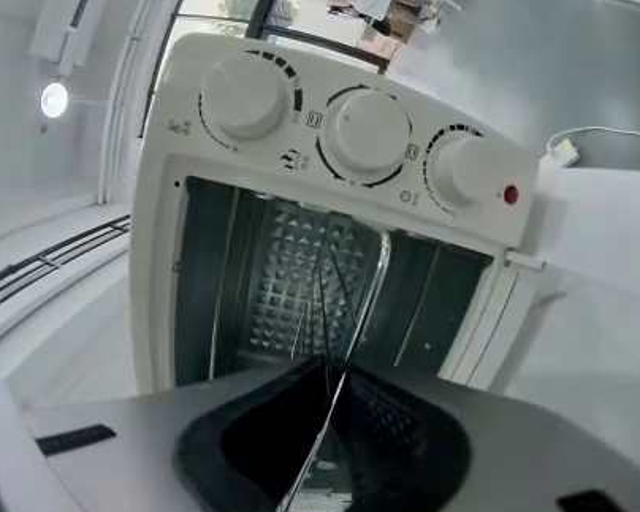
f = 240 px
What's the depth to the rack near (331, 290), in metres?

0.411 m

What's the depth to the point at (534, 179), in metres?

0.129 m

What's the depth to the point at (282, 56), in metres?

0.100 m

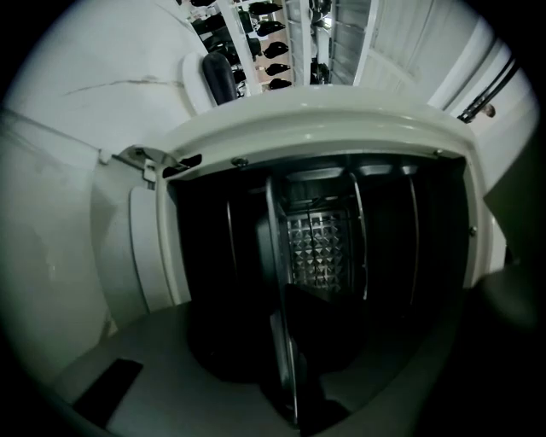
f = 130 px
What's the depth to the point at (170, 124), in metres?

0.090 m

What's the depth to the point at (275, 145), in metres?

0.065 m

What's the depth to the point at (199, 113), in metres?

0.129 m

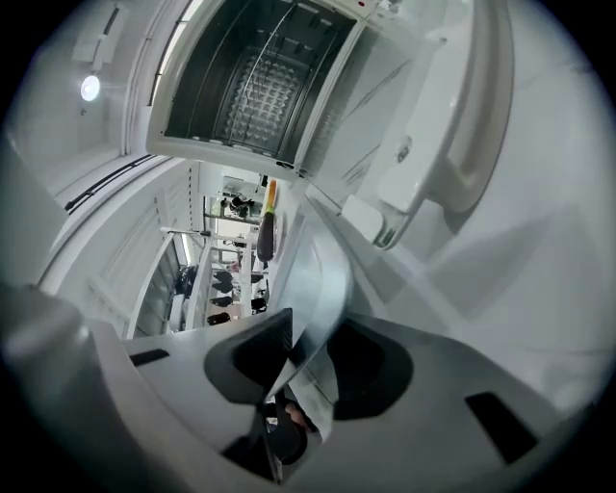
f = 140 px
What's the depth to the point at (258, 135), in metres?

0.355 m

What's the depth to the point at (251, 116), in metres?

0.322 m

What's the depth to the point at (441, 271), in metres?

0.062 m

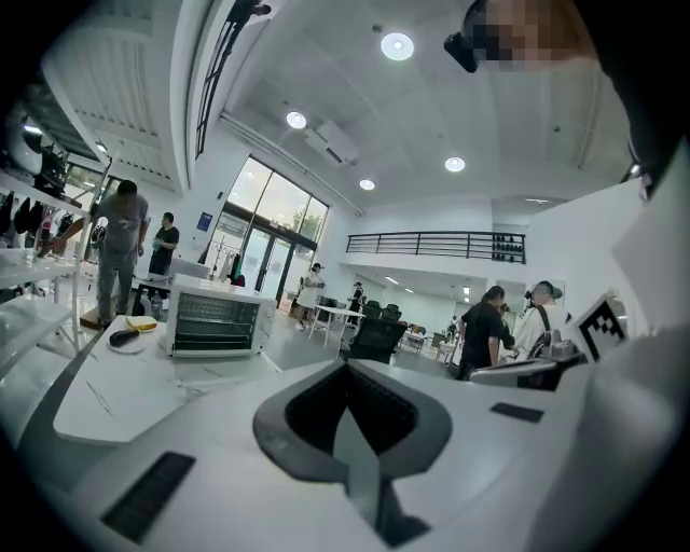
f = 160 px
What's the depth to the point at (267, 167), in metres?

4.282 m

What's the depth to the point at (294, 140), in metres?

3.967 m

What's the depth to the point at (344, 157), in metres?

4.021 m

